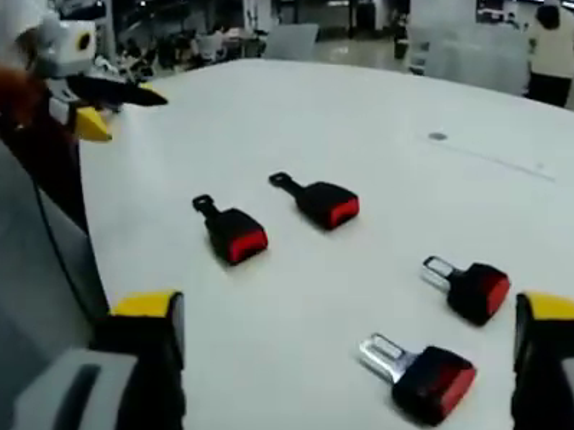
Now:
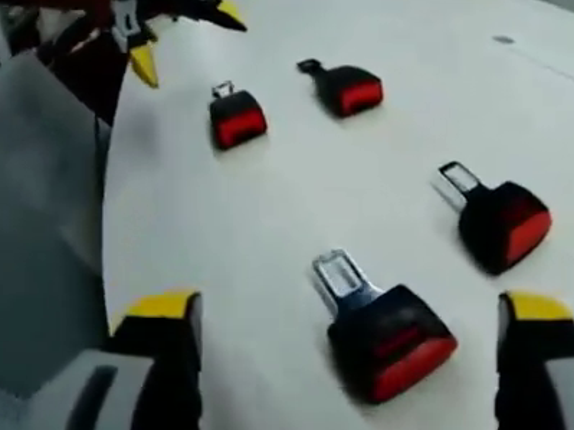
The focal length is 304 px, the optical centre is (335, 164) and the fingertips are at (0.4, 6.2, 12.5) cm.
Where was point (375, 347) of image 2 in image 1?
[425, 391]
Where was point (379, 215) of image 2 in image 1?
[387, 304]
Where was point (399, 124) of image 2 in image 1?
[375, 229]
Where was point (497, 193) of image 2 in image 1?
[469, 273]
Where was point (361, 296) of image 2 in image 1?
[406, 359]
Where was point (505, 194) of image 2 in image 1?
[475, 272]
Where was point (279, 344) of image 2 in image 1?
[353, 410]
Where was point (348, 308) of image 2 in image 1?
[401, 368]
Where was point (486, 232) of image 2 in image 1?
[469, 300]
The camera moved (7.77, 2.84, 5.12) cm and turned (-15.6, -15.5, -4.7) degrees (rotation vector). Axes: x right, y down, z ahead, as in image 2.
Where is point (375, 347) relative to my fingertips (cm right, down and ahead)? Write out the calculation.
Same point in image 1: (425, 391)
Lens distortion: too large to triangulate
Depth ≈ 11.2 cm
Right of the camera ≈ 1.7 cm
Down from the camera ≈ 7.8 cm
From the fingertips = (right, down, depth) - fingertips = (1.7, 7.8, 11.2) - (0.4, 6.2, 12.5) = (1.3, 1.6, -1.3) cm
Between the fingers? maybe
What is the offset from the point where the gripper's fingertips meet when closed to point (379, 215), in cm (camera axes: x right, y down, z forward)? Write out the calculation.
Same point in image 1: (387, 304)
Lens distortion: large, but it has little effect on this depth
Corrected for the turn = (387, 304) rotated by (15.6, 15.5, 4.7) degrees = (461, 226)
Parallax in x = 461 - 379 = 82 px
Pixels from centre = 461 - 335 = 126 px
Depth = (focal length * move right - pixels from centre * move ahead) / parallax = (304 * 7.77 - 126 * 5.12) / 82 = (2362.08 - 645.12) / 82 = 1716.96 / 82 = 20.9 cm
Right of the camera = (x - centre x) * depth / focal length = (379 - 335) * 20.9 / 304 = 3.0 cm
Down from the camera = (y - centre y) * depth / focal length = (215 - 164) * 20.9 / 304 = 3.5 cm
From the fingertips = (right, down, depth) - fingertips = (3.0, 3.5, 20.9) - (0.4, 6.2, 12.5) = (2.6, -2.7, 8.4) cm
Between the fingers? no
